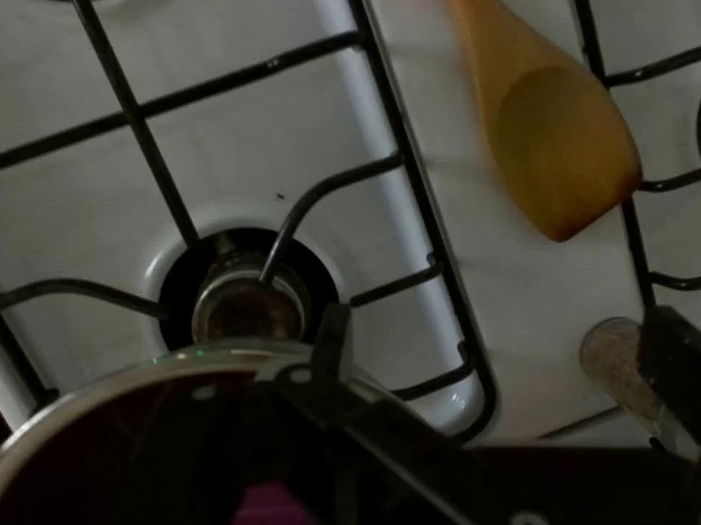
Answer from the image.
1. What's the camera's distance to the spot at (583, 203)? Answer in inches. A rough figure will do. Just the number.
11
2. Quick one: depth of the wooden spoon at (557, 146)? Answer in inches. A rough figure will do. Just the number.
10
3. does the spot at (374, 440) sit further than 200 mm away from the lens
no
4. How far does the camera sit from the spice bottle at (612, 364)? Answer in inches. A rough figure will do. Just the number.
11
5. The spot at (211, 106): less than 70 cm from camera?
yes
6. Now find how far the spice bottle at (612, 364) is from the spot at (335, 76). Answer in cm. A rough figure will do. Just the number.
21
